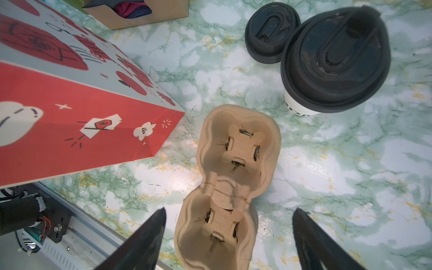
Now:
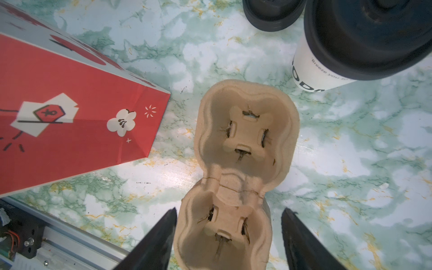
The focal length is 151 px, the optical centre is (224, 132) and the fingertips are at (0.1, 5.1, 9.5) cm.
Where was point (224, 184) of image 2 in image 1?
[218, 188]
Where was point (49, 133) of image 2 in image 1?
[98, 136]
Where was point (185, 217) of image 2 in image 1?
[185, 214]
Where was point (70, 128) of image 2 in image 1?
[111, 133]
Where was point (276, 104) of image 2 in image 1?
[264, 126]
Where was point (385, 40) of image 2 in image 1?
[334, 86]
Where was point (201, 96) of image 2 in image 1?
[206, 115]
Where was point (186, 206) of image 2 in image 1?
[186, 205]
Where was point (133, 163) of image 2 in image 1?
[147, 166]
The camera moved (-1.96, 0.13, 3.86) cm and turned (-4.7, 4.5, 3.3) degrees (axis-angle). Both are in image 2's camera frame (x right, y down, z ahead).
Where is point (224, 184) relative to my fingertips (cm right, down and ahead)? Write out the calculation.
Same point in image 1: (218, 188)
Lens distortion: small
Corrected for the turn = (218, 188) rotated by (4.7, -4.5, -3.3) degrees = (209, 175)
Shift in x = 209 - 224 = -15 px
Pixels from centre = 209 - 224 = -15 px
Depth = (focal length * move right - pixels from centre * move ahead) / shift = (151 * (-1.96) - (-15) * 3.86) / (-15) = (-295.96 - (-57.9)) / (-15) = -238.06 / (-15) = 15.9 cm
Right of the camera ≈ 0.0 cm
Down from the camera ≈ 5.1 cm
From the fingertips = (right, down, depth) - fingertips = (0.0, 5.1, 15.9) - (0.1, 5.1, 9.5) = (-0.1, 0.0, 6.4) cm
Between the fingers? no
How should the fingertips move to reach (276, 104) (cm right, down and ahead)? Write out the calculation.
Same point in image 1: (264, 126)
Lens distortion: small
Corrected for the turn = (264, 126) rotated by (4.7, -4.5, -3.3) degrees = (251, 112)
Shift in x = 251 - 276 = -25 px
Pixels from centre = 251 - 224 = 27 px
Depth = (focal length * move right - pixels from centre * move ahead) / shift = (151 * (-1.96) - 27 * 3.86) / (-25) = (-295.96 - 104.22) / (-25) = -400.18 / (-25) = 16.0 cm
Right of the camera ≈ 5.5 cm
Down from the camera ≈ -2.7 cm
From the fingertips = (right, down, depth) - fingertips = (5.5, -2.7, 16.0) - (0.1, 5.1, 9.5) = (5.4, -7.8, 6.5) cm
Between the fingers? no
